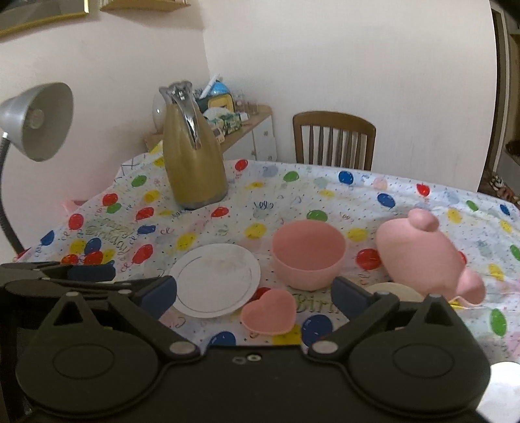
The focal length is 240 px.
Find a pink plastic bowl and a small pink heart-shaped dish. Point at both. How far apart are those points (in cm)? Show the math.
Pink plastic bowl: at (308, 254), depth ~ 37.1 cm
Small pink heart-shaped dish: at (269, 311), depth ~ 31.1 cm
Difference in the image plane ~ 9.5 cm
Depth difference = 37.1 - 31.1 = 6.0 cm
Total distance = sqrt(difference in the image plane**2 + depth difference**2) = sqrt(9.5**2 + 6.0**2) = 11.2 cm
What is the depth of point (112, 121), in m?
0.73
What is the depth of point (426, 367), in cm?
4.0
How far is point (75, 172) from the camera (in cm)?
64.6
